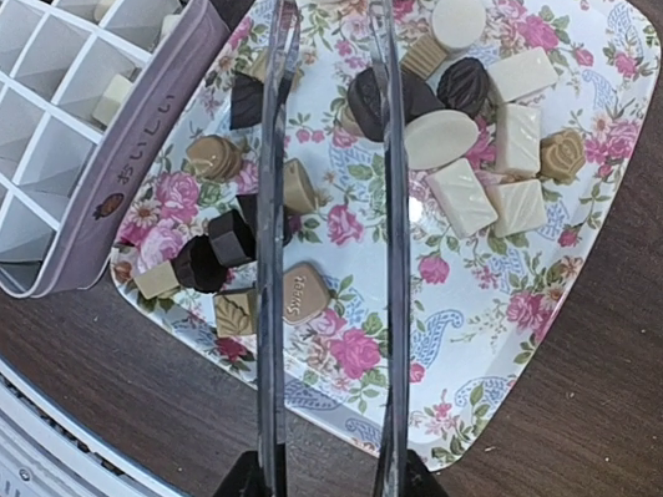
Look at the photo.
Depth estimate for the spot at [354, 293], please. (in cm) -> 20.8 centimetres.
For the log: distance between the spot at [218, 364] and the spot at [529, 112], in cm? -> 19.8 centimetres.
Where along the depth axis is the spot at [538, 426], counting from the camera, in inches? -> 8.3 inches.
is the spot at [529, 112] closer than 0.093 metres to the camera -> No.
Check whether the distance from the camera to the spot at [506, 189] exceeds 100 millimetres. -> Yes.
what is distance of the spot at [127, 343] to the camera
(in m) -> 0.223 metres.
